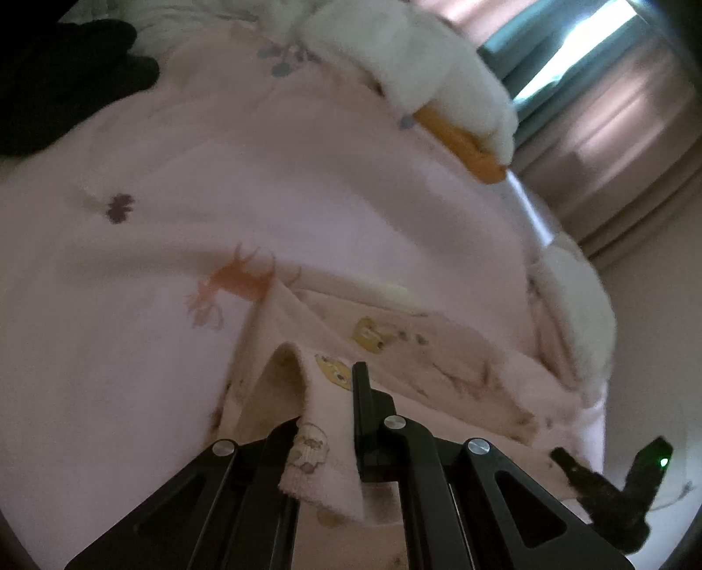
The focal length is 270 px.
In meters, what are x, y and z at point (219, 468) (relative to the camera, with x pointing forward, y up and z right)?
(0.058, -0.047, -0.036)

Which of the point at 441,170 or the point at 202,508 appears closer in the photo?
the point at 202,508

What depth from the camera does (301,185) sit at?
249 mm

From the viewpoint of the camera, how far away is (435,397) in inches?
8.35

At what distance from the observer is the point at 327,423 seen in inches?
3.11

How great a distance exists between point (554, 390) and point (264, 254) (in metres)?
0.450

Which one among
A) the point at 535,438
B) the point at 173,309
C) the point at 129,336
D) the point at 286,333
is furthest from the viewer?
the point at 535,438

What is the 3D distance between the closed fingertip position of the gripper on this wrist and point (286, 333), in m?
0.058

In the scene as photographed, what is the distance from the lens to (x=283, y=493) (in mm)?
52

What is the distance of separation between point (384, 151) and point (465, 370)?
26.5 cm

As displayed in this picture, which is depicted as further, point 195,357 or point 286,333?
point 286,333

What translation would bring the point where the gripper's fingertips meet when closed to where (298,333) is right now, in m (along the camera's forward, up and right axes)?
(0.044, 0.013, -0.034)

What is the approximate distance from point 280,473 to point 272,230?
7.11 inches

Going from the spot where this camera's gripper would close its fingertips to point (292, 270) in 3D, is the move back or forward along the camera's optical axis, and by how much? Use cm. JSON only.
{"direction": "forward", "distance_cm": 6.4}

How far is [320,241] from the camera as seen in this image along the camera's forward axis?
225 mm

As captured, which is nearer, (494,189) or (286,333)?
(286,333)

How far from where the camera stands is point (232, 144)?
0.226 meters

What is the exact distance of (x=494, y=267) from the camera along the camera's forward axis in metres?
0.325

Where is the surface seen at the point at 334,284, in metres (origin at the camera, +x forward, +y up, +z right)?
(0.210, 0.012, -0.012)

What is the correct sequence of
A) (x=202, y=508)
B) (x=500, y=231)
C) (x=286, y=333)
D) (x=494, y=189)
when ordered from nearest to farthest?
(x=202, y=508)
(x=286, y=333)
(x=500, y=231)
(x=494, y=189)

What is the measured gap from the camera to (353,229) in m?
0.254

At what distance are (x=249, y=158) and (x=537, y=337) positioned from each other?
461mm

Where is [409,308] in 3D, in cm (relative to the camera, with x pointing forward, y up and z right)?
(23.9, -0.8, 5.3)

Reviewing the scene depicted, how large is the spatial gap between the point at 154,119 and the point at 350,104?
9.38 inches

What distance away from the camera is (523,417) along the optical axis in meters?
0.269

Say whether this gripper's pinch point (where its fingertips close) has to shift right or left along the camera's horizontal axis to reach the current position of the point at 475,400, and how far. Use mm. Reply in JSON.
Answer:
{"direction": "right", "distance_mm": 125}

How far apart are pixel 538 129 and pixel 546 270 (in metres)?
0.793
